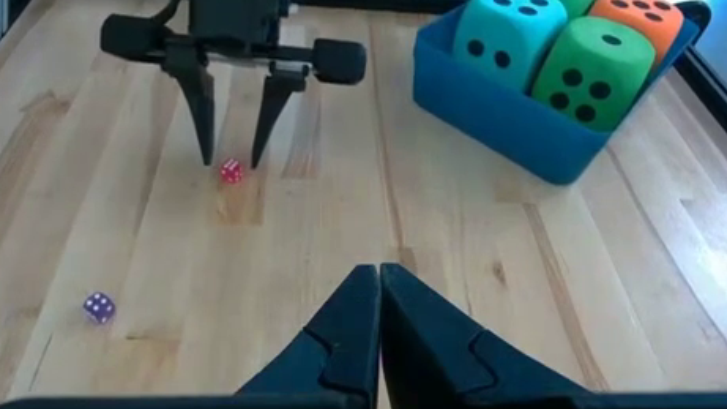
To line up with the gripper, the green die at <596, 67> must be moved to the left in this image.
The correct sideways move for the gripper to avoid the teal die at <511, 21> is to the left.
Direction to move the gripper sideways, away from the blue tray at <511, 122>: left.
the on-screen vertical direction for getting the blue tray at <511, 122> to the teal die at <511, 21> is up
